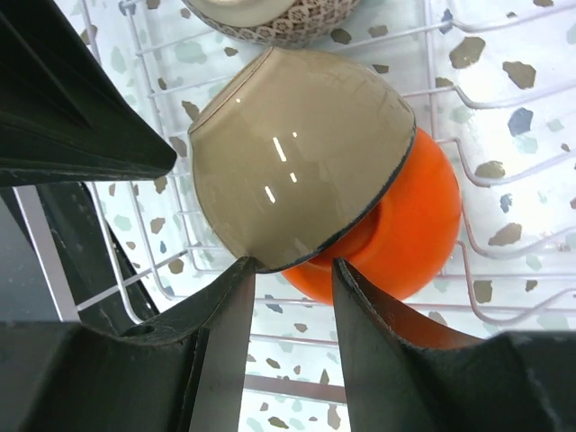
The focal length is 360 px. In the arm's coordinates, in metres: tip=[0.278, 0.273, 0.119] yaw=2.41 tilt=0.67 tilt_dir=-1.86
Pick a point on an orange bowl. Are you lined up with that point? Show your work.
Orange bowl: at (405, 234)
Going straight down, the gripper lands at: (291, 264)
Error right in the image: about 0.044 m
Error up in the image: about 0.008 m
Image right, in the arm's axes = (cos(yaw), sin(yaw)) = (cos(2.41), sin(2.41)) = (-0.744, 0.668)
Image up, in the arm's axes = (-sin(yaw), cos(yaw)) = (-0.668, -0.744)
Move = error right * image right + error up * image up = 0.044 * (-0.744, 0.668) + 0.008 * (-0.668, -0.744) = (-0.038, 0.023) m
Target = tip + move = (0.278, 0.273) + (-0.038, 0.023) = (0.240, 0.296) m
Length of the move = sqrt((-0.038)^2 + 0.023^2) = 0.044 m
Lined up (within 0.02 m)? 0.044 >= 0.02, so no
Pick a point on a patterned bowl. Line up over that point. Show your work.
Patterned bowl: at (288, 22)
Going straight down, the gripper lands at: (291, 264)
Error right in the image: about -0.017 m
Error up in the image: about 0.103 m
Image right, in the arm's axes = (cos(yaw), sin(yaw)) = (cos(2.41), sin(2.41)) = (-0.744, 0.668)
Image up, in the arm's axes = (-sin(yaw), cos(yaw)) = (-0.668, -0.744)
Move = error right * image right + error up * image up = -0.017 * (-0.744, 0.668) + 0.103 * (-0.668, -0.744) = (-0.056, -0.088) m
Target = tip + move = (0.278, 0.273) + (-0.056, -0.088) = (0.222, 0.185) m
Length of the move = sqrt((-0.056)^2 + (-0.088)^2) = 0.104 m
Lined up already (within 0.02 m)? 0.104 >= 0.02, so no
